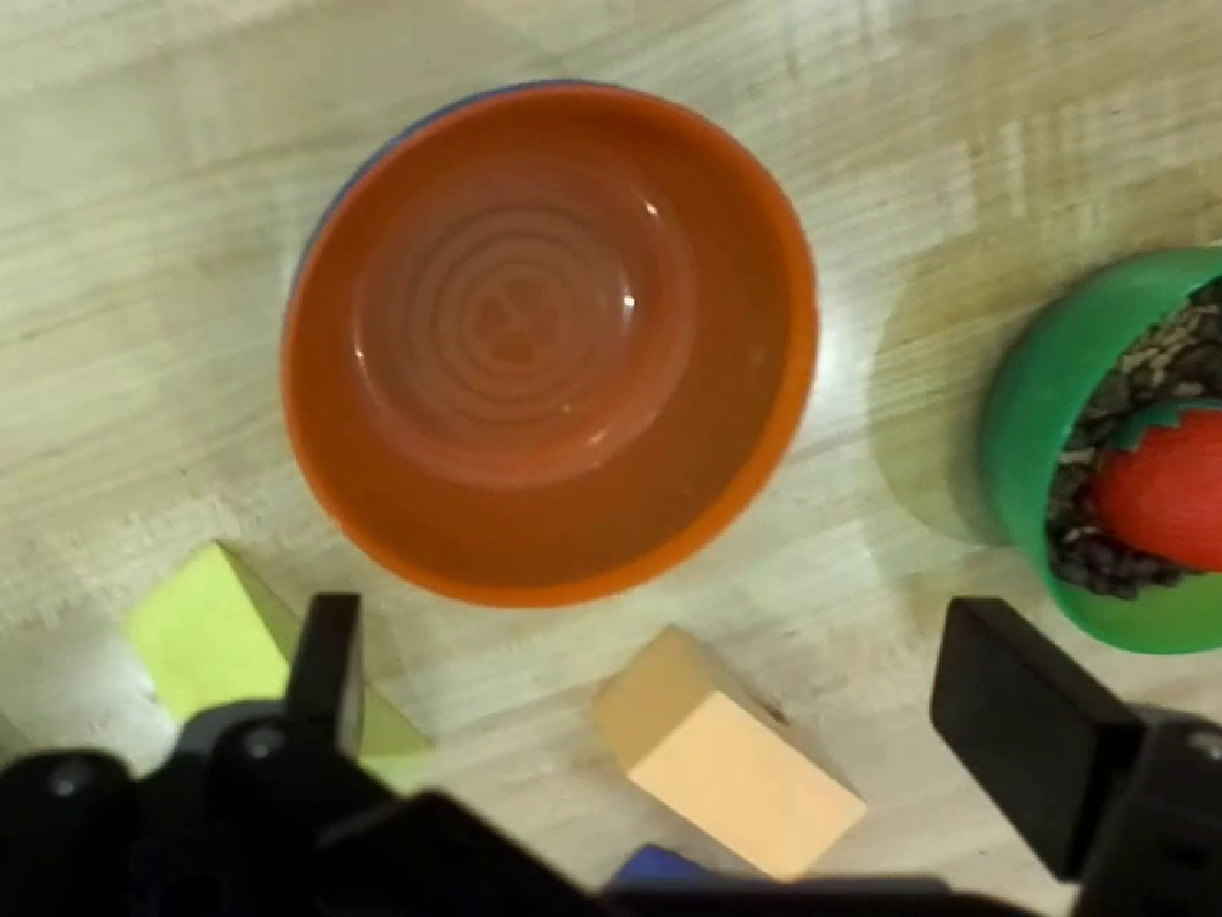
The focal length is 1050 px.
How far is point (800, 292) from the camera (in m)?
0.234
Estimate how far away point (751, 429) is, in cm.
25.4
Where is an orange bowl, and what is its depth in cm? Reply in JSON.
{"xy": [529, 332], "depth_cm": 27.7}
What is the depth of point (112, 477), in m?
0.282
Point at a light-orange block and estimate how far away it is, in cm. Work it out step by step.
Location: (751, 785)
Endpoints: (621, 669), (816, 860)
Size in pixels = sqrt((816 - 621)^2 + (860 - 669)^2) = 273 px
Real size: about 8.3 cm
Depth = focal length * real size / size in pixels = 1050 * 8.3 / 273 = 31.9 cm
